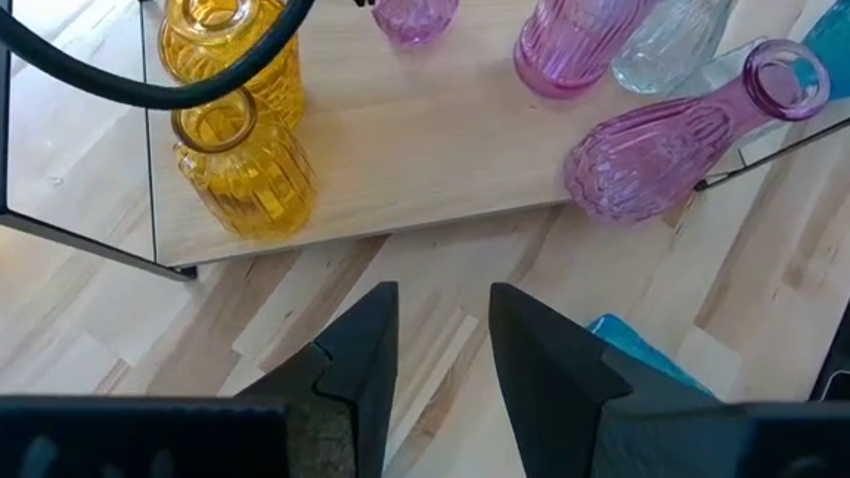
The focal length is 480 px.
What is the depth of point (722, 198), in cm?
37.8
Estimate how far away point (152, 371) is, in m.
0.320
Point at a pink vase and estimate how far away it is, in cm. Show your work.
Location: (648, 152)
Endpoints: (573, 197), (825, 71)
Size in the image = √((825 - 573)² + (197 - 71)²) = 282 px
True size ≈ 13.9 cm
Depth = focal length · true size / size in the image = 480 · 13.9 / 282 = 23.7 cm
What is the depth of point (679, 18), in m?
0.284
